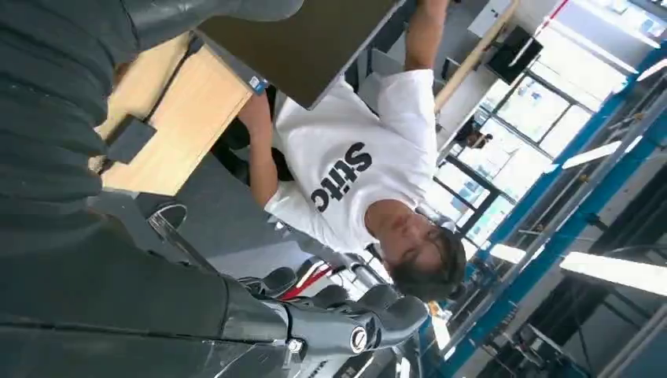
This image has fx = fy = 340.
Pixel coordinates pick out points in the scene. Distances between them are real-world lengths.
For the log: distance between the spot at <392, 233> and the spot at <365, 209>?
11.9 cm

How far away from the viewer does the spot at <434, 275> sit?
82.9 cm

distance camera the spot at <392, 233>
88.3 cm

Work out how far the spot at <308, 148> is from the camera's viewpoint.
99.8 cm

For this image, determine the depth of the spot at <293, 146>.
100.6 cm

